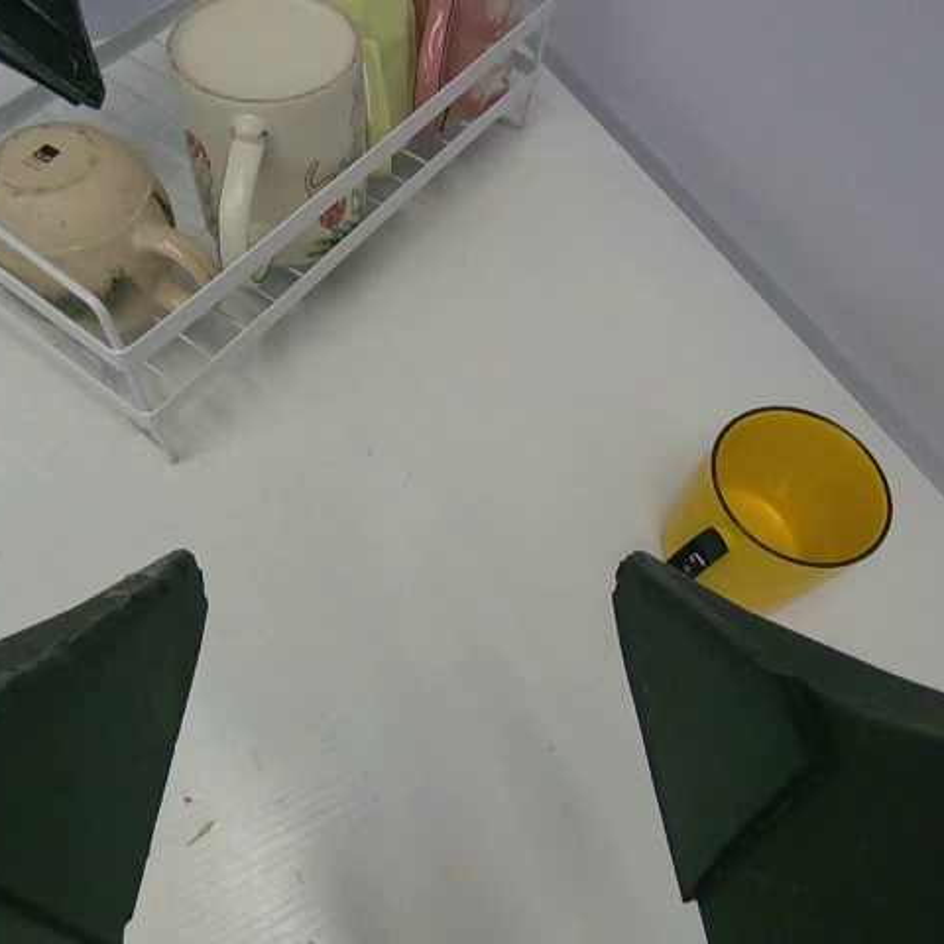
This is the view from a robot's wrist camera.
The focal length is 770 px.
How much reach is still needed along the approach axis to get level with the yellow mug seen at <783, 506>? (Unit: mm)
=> The yellow mug seen at <783, 506>: 181 mm.
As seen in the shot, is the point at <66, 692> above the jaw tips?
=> No.
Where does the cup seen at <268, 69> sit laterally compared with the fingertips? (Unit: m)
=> From here, 0.075 m left.
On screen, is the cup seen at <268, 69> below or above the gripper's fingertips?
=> The cup seen at <268, 69> appears above the gripper's fingertips in the 2D image.
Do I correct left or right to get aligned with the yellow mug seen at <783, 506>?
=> It's right for the yellow mug seen at <783, 506>.
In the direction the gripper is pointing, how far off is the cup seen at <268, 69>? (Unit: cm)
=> 32.5 cm ahead.
